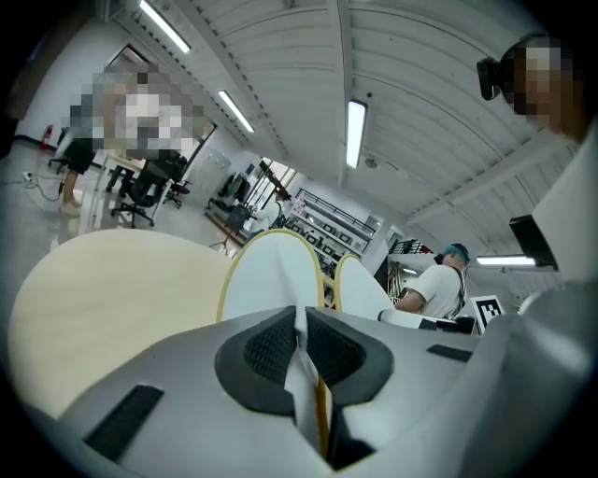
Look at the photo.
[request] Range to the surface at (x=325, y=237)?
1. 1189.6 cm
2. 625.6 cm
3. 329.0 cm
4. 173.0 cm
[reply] 3
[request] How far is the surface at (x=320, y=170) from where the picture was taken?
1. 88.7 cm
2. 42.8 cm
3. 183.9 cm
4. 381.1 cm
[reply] 4
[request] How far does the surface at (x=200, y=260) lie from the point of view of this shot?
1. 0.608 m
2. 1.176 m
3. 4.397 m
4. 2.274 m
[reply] 1
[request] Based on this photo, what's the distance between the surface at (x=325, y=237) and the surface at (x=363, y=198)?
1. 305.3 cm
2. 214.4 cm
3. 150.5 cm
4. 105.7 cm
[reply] 3
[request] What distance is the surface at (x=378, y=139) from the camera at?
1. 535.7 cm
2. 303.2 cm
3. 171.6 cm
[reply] 3
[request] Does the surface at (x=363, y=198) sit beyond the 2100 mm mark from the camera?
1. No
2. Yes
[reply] 2
